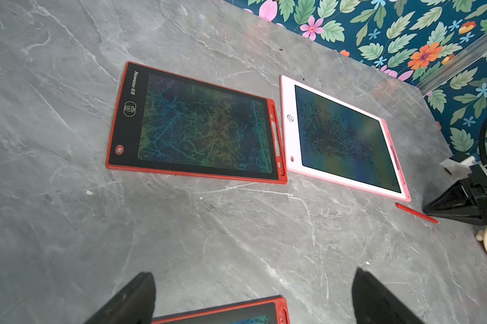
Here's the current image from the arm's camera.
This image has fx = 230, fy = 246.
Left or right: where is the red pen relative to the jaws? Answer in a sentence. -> From the hand's current position, the red pen is to the right.
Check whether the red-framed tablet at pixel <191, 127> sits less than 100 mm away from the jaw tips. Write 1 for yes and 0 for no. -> 0
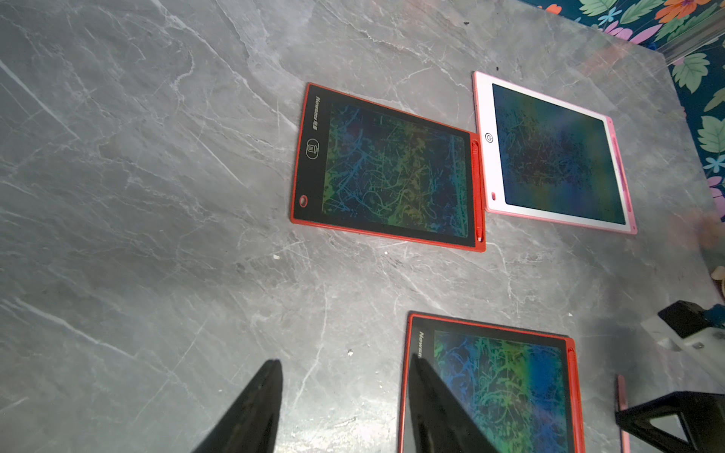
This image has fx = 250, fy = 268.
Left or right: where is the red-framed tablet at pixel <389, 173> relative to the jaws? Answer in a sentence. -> From the hand's current position, the red-framed tablet at pixel <389, 173> is to the right.
